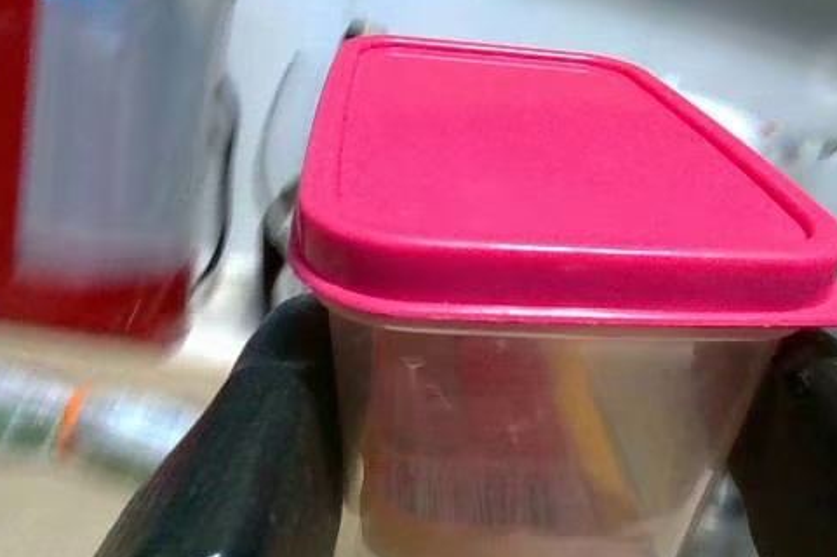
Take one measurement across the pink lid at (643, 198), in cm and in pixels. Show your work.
Actual size ~ 6.0 cm
Endpoints: (305, 170), (827, 214)
Size in the image = sqrt((827 - 305)**2 + (214 - 170)**2) = 524 px
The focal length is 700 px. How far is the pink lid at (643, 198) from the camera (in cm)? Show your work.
Depth = focal length * actual size / size in the image = 700 * 6.0 / 524 = 8.0 cm
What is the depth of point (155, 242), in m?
0.42
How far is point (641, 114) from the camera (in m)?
0.12
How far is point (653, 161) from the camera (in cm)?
9.8
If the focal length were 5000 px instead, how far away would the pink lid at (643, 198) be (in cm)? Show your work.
Depth = focal length * actual size / size in the image = 5000 * 6.0 / 524 = 57.3 cm
